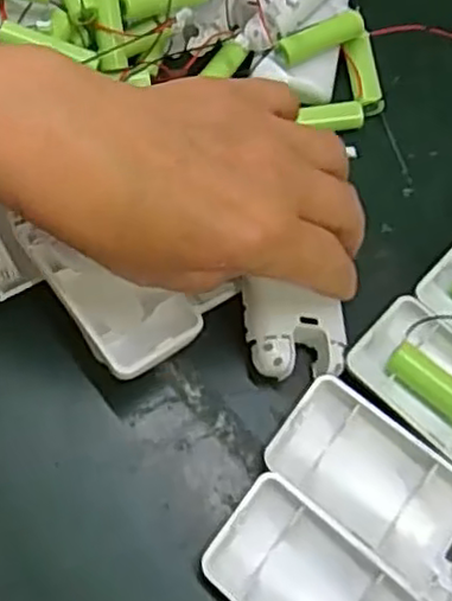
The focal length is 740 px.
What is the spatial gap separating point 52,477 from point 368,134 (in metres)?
0.224

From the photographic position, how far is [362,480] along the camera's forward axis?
0.321 m

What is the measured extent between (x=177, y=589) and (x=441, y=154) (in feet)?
0.777

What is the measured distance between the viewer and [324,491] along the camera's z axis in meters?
0.319

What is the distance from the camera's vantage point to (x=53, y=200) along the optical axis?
0.240m

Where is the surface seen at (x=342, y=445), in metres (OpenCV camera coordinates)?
(0.045, 0.055, 0.325)

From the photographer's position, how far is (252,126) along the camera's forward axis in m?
0.268

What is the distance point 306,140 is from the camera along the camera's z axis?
289mm

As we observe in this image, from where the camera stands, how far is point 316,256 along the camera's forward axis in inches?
11.06

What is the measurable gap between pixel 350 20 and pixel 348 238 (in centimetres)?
14.3

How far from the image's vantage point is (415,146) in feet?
1.263

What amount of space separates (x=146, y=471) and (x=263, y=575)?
0.057 metres

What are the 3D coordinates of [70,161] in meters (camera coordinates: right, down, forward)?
(-0.051, -0.045, 0.234)

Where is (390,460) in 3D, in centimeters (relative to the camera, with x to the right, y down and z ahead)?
(6.3, 6.0, 32.3)

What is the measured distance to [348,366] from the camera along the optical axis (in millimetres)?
328

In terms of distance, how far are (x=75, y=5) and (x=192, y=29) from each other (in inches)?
2.76

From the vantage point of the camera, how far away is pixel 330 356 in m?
0.326
